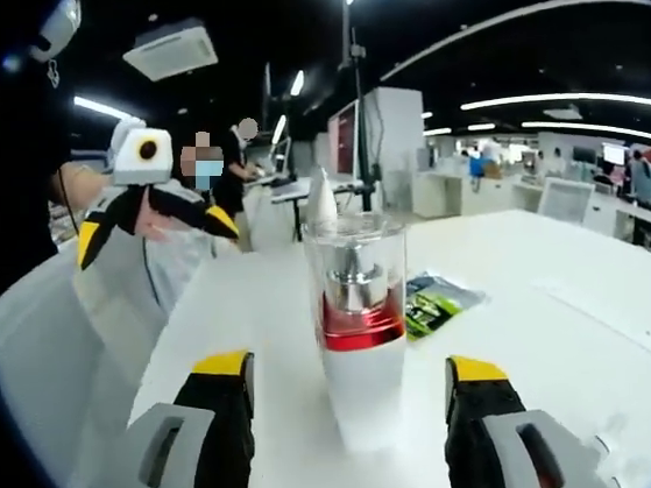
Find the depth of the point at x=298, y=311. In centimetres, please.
33.4 centimetres
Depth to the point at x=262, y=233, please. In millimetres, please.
1961 millimetres
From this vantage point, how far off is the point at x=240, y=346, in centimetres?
26.8 centimetres
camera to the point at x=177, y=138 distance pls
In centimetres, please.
418.4 centimetres
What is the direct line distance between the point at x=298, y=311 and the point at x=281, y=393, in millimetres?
143 millimetres
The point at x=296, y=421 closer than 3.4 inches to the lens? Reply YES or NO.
NO
